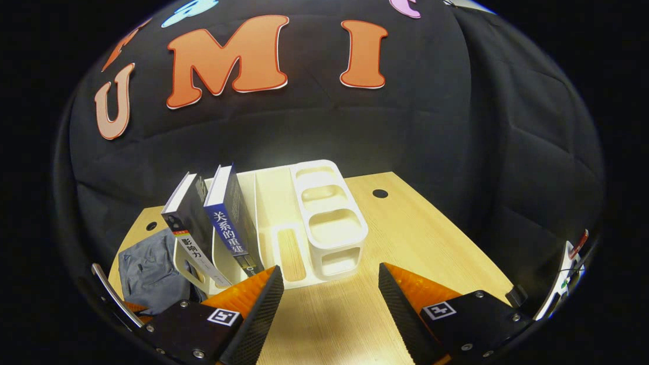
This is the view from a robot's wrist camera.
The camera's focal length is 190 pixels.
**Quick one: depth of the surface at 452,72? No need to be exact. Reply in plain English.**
The camera sees the surface at 452,72 at a depth of 49 cm.

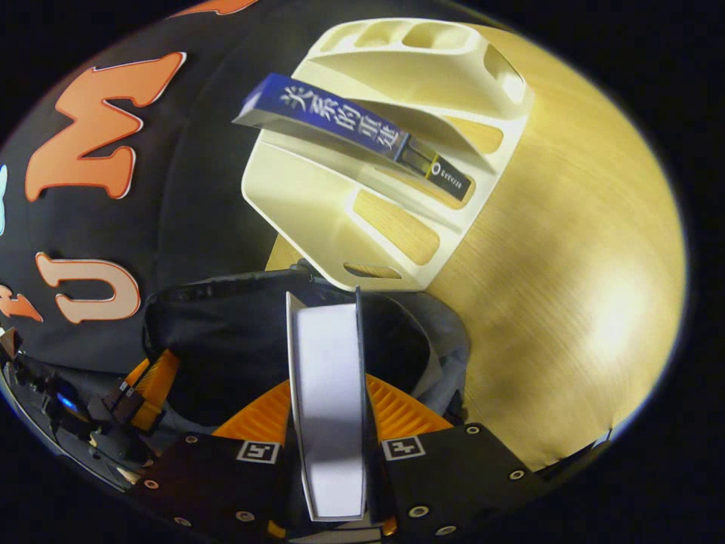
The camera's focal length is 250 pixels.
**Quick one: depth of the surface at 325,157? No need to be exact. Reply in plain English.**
The camera sees the surface at 325,157 at a depth of 32 cm.

